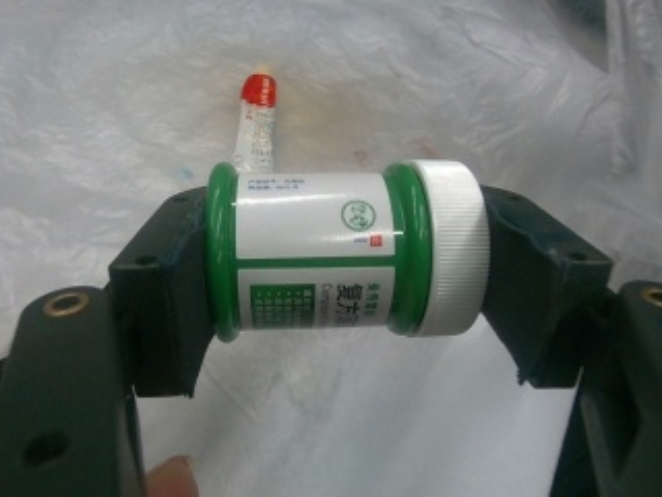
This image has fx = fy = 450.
If the green white-capped pill bottle stays put, which way does the white cap near column 458, row 220 go to reach it, right or left?
left

Is the green white-capped pill bottle too wide relative to a 4.7 centimeters gripper opening?
no

